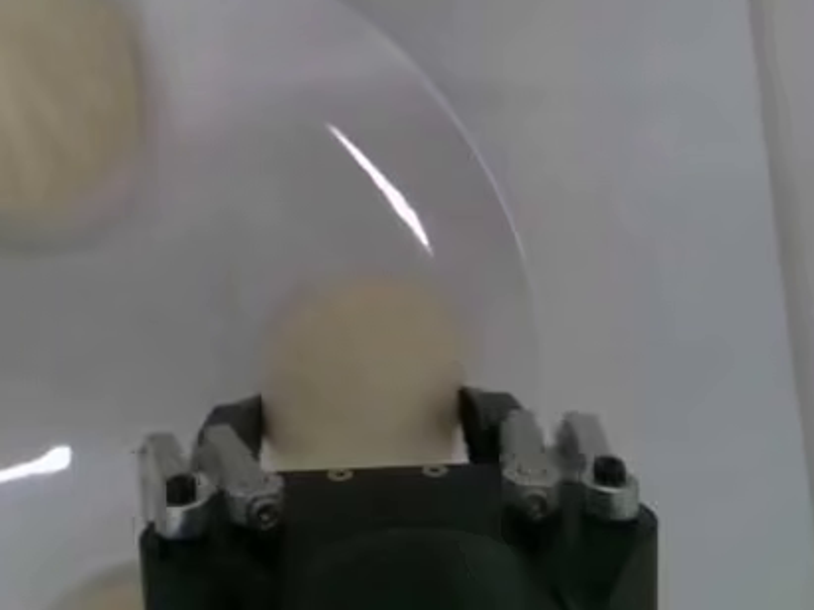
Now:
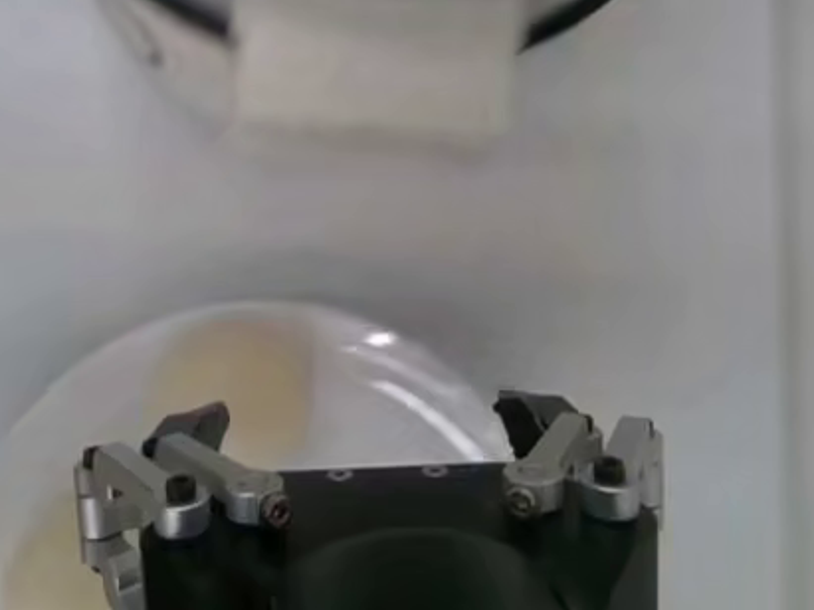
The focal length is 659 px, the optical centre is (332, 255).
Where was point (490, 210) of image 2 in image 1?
out of view
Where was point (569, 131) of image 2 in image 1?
out of view
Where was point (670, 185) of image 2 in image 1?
out of view
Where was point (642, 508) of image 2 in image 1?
on the gripper
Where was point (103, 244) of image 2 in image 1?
out of view
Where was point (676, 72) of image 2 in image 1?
out of view
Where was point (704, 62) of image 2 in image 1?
out of view
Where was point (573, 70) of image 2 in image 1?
out of view
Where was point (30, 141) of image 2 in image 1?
out of view
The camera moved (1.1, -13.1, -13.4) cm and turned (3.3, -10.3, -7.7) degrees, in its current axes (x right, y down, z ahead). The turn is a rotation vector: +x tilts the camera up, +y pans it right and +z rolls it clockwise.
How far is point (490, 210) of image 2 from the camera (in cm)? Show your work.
Match in image 1: out of view, so can't triangulate
Depth by eye ≈ 40.7 cm
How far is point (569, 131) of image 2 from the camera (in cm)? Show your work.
Match in image 1: out of view, so can't triangulate
Depth by eye ≈ 42.1 cm
